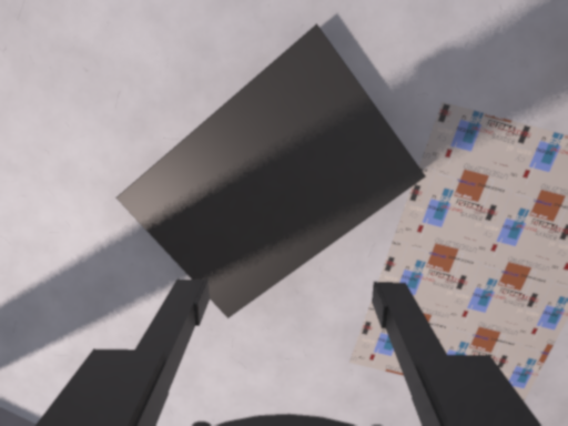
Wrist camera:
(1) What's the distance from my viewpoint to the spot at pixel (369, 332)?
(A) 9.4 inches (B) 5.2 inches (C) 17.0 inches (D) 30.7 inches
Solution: C
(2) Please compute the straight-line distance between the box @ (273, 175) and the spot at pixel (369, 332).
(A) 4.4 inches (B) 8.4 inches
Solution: B
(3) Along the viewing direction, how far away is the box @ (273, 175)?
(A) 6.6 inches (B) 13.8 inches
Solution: B
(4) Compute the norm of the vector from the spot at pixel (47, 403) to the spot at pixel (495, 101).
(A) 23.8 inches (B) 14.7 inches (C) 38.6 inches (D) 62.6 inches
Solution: A
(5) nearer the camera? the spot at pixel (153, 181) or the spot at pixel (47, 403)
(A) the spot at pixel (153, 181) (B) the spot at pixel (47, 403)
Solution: A
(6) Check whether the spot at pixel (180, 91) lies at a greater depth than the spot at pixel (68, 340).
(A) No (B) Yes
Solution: A
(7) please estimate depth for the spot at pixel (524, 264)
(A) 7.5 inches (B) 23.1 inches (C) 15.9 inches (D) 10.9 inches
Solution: C
